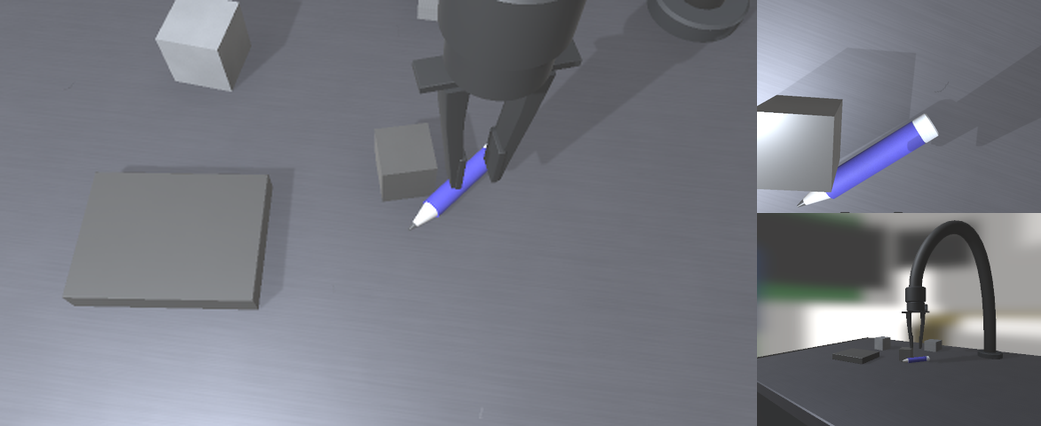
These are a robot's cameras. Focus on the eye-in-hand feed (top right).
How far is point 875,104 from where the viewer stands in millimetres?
186

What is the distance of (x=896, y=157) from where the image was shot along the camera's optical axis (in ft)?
0.585

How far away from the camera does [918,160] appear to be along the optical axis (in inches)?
7.83

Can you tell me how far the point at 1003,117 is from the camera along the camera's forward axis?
7.78 inches

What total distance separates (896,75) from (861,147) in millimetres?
56

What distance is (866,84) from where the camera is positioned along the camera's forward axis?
0.182 m

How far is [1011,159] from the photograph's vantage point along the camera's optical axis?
20.6cm

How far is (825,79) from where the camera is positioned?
17.9 centimetres

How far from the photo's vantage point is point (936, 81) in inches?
7.35

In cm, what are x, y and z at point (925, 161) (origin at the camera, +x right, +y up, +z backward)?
(1.9, -4.0, -19.9)

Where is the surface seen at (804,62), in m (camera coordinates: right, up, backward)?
(-0.061, 0.029, -0.175)

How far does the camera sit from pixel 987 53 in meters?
0.186

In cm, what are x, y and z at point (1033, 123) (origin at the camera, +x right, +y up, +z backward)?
(9.6, -1.2, -20.1)

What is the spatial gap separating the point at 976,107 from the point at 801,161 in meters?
0.121

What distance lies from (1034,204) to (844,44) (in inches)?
7.32

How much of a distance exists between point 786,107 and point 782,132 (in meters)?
0.016
